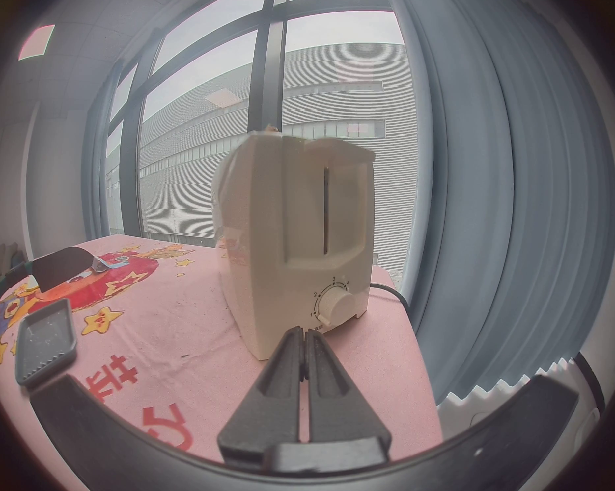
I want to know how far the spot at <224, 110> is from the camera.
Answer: about 0.697 m
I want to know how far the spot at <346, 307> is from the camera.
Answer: about 0.134 m
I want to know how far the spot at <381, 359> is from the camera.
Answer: about 0.120 m
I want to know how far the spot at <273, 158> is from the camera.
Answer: about 0.088 m
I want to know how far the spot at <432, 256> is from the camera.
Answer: about 0.425 m
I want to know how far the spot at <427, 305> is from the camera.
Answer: about 0.451 m
